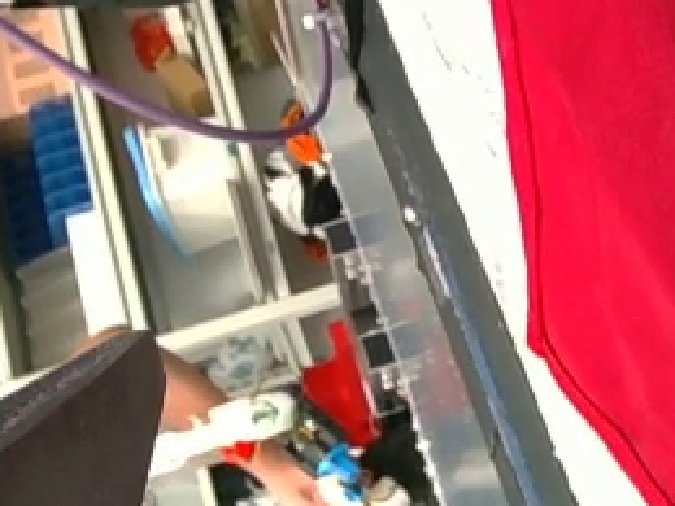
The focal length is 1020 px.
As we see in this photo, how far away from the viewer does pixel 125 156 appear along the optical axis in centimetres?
256.5

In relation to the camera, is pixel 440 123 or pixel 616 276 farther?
pixel 440 123

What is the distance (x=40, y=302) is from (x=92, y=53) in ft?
2.244

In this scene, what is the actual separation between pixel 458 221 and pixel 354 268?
57.6cm

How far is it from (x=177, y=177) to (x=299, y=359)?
50.7 centimetres

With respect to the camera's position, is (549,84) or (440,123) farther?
(440,123)

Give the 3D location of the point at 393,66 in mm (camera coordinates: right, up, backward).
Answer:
(24, 79, -429)

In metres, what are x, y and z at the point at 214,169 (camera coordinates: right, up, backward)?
(-0.279, 0.194, -2.415)

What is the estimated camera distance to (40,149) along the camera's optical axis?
2645mm

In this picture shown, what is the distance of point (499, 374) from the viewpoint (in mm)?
400

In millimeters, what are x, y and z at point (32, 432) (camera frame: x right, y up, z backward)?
(-32, -19, -113)

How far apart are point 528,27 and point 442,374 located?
39.5 centimetres

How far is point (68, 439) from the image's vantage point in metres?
0.122

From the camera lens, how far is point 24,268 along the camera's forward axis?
2.609 metres

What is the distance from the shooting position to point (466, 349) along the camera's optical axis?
438 millimetres

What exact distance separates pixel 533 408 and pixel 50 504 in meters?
0.262

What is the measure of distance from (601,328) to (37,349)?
7.995 feet

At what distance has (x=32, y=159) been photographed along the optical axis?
2693 millimetres

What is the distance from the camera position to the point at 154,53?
278.0cm

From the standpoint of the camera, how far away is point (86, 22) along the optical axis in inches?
110.86
